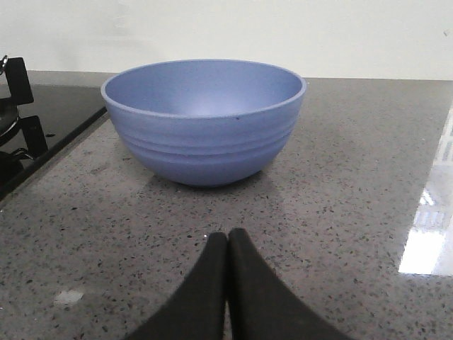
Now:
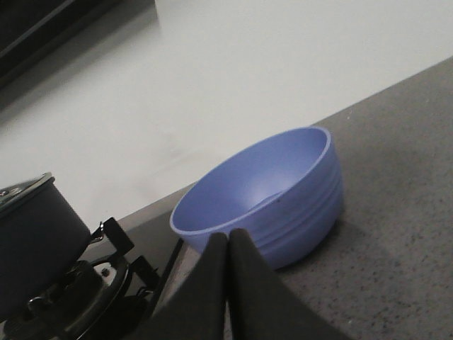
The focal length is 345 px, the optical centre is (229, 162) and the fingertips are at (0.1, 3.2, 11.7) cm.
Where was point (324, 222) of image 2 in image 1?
[258, 162]
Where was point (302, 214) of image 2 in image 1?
[248, 143]
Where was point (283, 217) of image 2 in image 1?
[232, 137]
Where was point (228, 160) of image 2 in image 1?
[184, 62]
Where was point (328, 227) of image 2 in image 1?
[256, 169]
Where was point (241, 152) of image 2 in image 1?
[200, 60]
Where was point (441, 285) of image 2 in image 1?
[335, 255]
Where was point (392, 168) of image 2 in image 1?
[327, 146]
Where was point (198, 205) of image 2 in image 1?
[134, 88]
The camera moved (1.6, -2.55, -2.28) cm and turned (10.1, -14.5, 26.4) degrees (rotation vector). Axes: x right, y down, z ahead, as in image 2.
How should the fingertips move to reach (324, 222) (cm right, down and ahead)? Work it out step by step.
Same point in image 1: (258, 162)
Lens distortion: small
Without the rotation = (258, 162) rotated by (-10.1, 14.5, -26.4) degrees = (359, 188)
Shift in x = 359 − 324 = 35 px
Pixels from centre = 359 − 229 = 130 px
Depth = (focal length × move right − pixels from centre × move ahead) ÷ shift = (345 × 1.6 − 130 × (-2.28)) ÷ 35 = (552 − (-296.4)) ÷ 35 = 848.4 ÷ 35 = 24.2 cm
Right of the camera = (x − centre x) × depth ÷ focal length = (324 − 229) × 24.2 ÷ 345 = 6.7 cm
Down from the camera = (y − centre y) × depth ÷ focal length = (222 − 162) × 24.2 ÷ 345 = 4.2 cm
Offset = (right, down, depth) − fingertips = (6.7, 4.2, 24.2) − (0.1, 3.2, 11.7) = (6.6, 1.0, 12.5) cm
Is that point where the fingertips would close? no
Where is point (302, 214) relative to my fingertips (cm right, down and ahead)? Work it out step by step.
Same point in image 1: (248, 143)
Lens distortion: small
Without the rotation = (248, 143) rotated by (-10.1, 14.5, -26.4) degrees = (339, 175)
Shift in y = 175 − 214 = -39 px
Pixels from centre = 175 − 162 = 13 px
Depth = (focal length × move down − pixels from centre × move ahead) ÷ shift = (345 × (-2.55) − 13 × (-2.28)) ÷ (-39) = (-879.75 − (-29.64)) ÷ (-39) = -850.11 ÷ (-39) = 21.8 cm
Right of the camera = (x − centre x) × depth ÷ focal length = (302 − 229) × 21.8 ÷ 345 = 4.6 cm
Down from the camera = (y − centre y) × depth ÷ focal length = (214 − 162) × 21.8 ÷ 345 = 3.3 cm
Offset = (right, down, depth) − fingertips = (4.6, 3.3, 21.8) − (0.1, 3.2, 11.7) = (4.5, 0.1, 10.1) cm
Is that point where the fingertips would close? no
